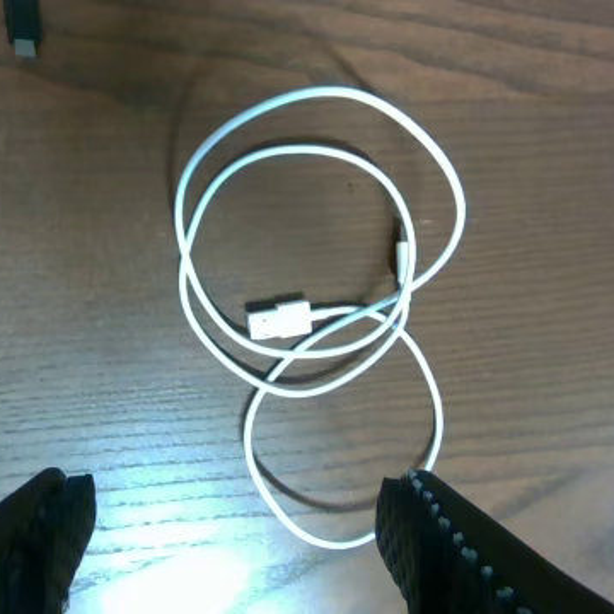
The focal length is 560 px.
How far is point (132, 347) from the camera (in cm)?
21.9
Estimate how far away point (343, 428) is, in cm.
24.1
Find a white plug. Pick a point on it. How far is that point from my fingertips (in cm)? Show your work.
Where the fingertips would meet: at (232, 504), depth ~ 9.5 cm
White plug: at (280, 323), depth ~ 22.7 cm
Forward = object depth - fingertip depth = 22.7 - 9.5 = 13.2 cm
Right of the fingertips ~ 1.8 cm
Down from the fingertips ~ -2.8 cm
Straight-line distance = sqrt(forward**2 + right**2 + down**2) = sqrt(13.2**2 + 1.8**2 + (-2.8)**2) = 13.6 cm
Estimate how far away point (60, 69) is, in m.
0.206
